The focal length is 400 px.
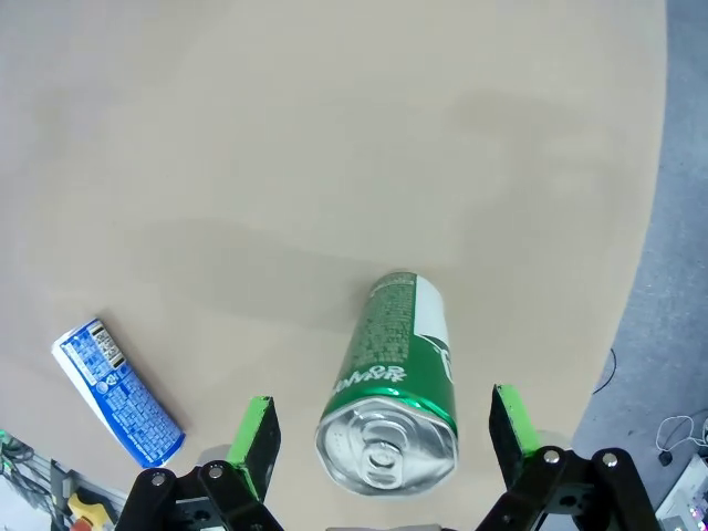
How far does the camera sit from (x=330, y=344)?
0.856 ft

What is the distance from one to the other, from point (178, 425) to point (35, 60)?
35.5cm

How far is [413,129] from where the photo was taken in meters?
0.206

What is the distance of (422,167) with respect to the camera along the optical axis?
0.212 metres

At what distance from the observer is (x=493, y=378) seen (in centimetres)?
25.5

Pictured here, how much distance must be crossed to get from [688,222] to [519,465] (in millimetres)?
1218

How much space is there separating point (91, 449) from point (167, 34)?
1.465 feet

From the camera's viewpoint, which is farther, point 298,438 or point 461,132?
point 298,438

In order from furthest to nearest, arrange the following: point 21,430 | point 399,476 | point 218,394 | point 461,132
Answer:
point 21,430
point 218,394
point 461,132
point 399,476

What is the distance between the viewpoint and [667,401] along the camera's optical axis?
1.029m

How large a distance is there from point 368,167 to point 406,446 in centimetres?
14.8

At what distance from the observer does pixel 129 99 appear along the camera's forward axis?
0.750 ft

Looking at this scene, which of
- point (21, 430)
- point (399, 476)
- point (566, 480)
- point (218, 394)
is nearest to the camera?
point (566, 480)

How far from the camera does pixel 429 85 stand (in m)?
0.196

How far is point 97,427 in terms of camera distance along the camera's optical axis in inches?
14.42

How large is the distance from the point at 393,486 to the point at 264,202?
17.1 cm

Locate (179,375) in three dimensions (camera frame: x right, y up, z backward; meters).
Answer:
(-0.133, -0.078, -0.301)

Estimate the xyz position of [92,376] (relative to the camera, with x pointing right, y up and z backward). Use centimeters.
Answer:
(-21.0, -8.2, -28.5)

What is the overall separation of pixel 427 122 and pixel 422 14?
6.2 cm

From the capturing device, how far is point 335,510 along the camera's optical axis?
1.096 feet

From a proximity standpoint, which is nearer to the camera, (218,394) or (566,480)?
(566,480)

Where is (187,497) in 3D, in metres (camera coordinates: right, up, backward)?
(-0.042, -0.059, -0.092)

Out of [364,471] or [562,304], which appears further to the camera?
[562,304]
